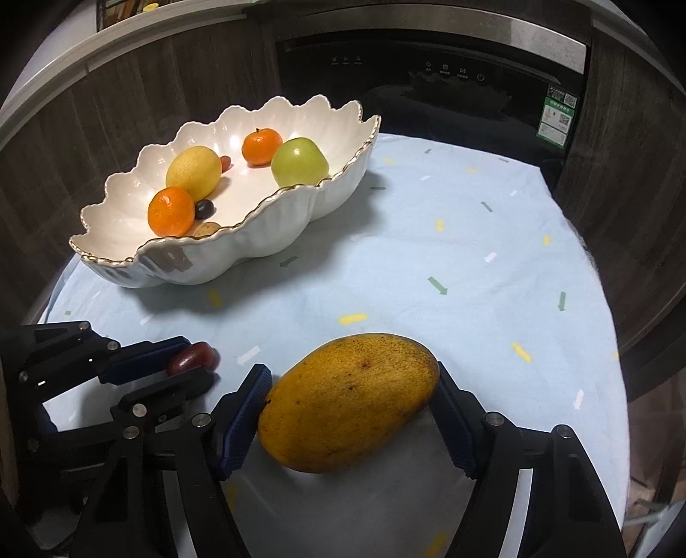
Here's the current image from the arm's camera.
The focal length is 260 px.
- Camera-to-mango located at 350,401 range? (in mm) Number only.
= 86
- Which one is less deep in the scene, the spot at pixel 483,368 or the spot at pixel 385,283?
= spot at pixel 483,368
- At what distance from the camera does the spot at pixel 408,407 appear? (in mm) Number only.
= 89
- Is the tablecloth located at 450,241 nearer the camera than the spot at pixel 510,358 is? Yes or no?
= No
- Q: distance between the tablecloth located at 450,241 and the mango located at 350,401? (in mm) Number only.
= 142
- Is the spot at pixel 372,80 less than 900 millimeters out from the lens? Yes or no?
= Yes
- Which one is more distant from the lens: the spot at pixel 330,235 or the spot at pixel 391,307?
= spot at pixel 330,235
